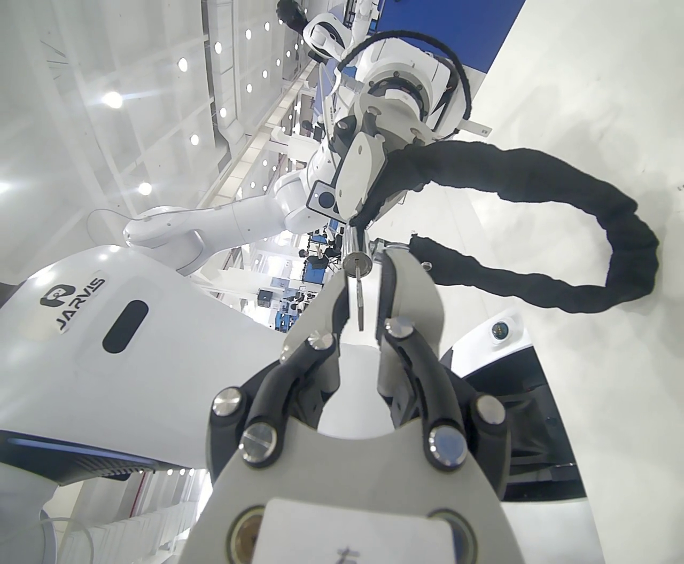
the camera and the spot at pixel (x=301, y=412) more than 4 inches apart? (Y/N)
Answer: N
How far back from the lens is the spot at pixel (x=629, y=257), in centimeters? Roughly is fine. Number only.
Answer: 20
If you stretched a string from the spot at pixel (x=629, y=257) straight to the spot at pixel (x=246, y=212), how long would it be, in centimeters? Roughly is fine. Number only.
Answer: 56
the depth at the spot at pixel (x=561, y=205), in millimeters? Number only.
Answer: 298
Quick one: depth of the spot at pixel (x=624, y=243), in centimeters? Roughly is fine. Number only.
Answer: 20
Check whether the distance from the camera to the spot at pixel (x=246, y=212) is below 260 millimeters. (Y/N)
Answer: N
